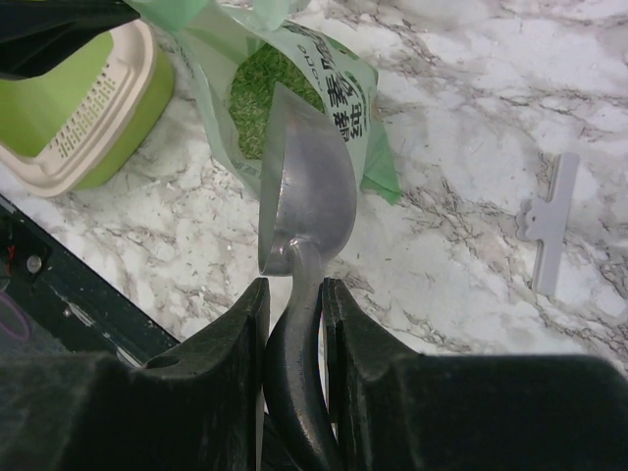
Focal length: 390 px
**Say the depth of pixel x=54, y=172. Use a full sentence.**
The z-distance from the camera to pixel x=54, y=172 is 49.2 centimeters.

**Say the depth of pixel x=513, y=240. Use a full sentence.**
The z-distance from the camera to pixel x=513, y=240 is 41.8 centimeters.

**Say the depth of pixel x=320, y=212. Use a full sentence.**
The z-distance from the camera to pixel x=320, y=212 is 15.6 centimeters.

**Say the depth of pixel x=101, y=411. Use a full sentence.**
The z-distance from the camera to pixel x=101, y=411 is 3.5 centimeters.

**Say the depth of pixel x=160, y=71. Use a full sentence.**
The z-distance from the camera to pixel x=160, y=71 is 50.3 centimeters.

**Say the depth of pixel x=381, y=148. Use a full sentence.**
The z-distance from the camera to pixel x=381, y=148 is 45.1 centimeters.

